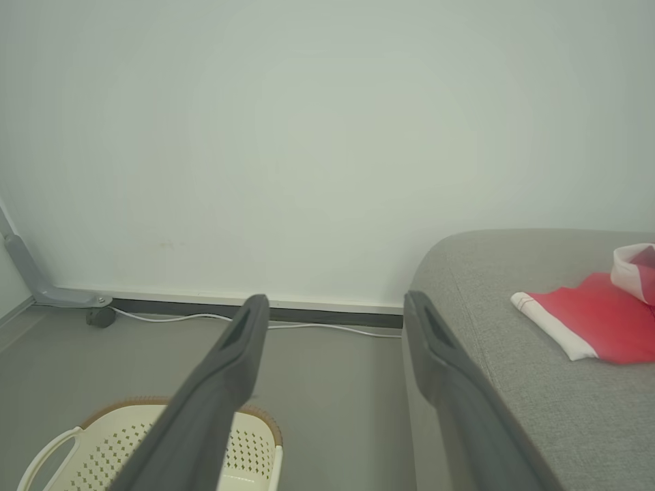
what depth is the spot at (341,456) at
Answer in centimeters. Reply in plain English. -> The picture puts the spot at (341,456) at a depth of 55.9 cm.
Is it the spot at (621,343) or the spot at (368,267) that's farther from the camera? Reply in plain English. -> Of the spot at (621,343) and the spot at (368,267), the more distant from the viewpoint is the spot at (368,267).
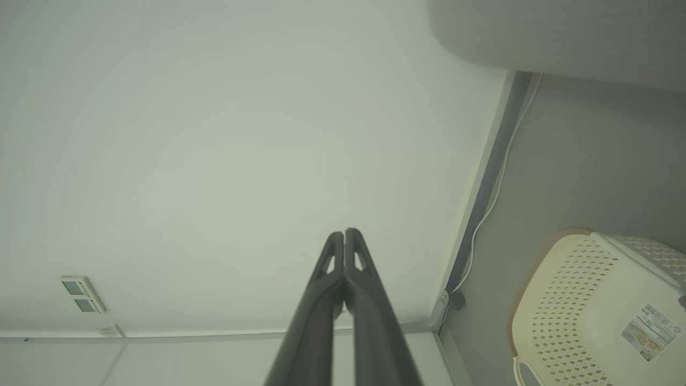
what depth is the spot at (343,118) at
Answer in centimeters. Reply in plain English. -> The picture puts the spot at (343,118) at a depth of 66.7 cm.
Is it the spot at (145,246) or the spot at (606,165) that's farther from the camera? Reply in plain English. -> Of the spot at (145,246) and the spot at (606,165), the more distant from the viewpoint is the spot at (145,246).
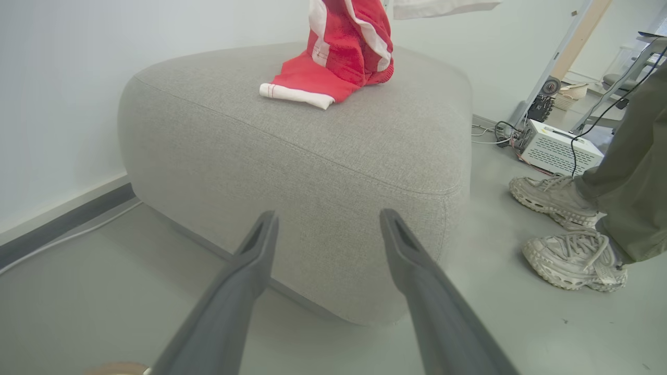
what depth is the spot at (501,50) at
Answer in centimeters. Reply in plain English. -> The picture puts the spot at (501,50) at a depth of 121.1 cm.
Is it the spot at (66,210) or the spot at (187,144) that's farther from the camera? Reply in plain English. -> Of the spot at (66,210) and the spot at (187,144), the more distant from the viewpoint is the spot at (66,210).
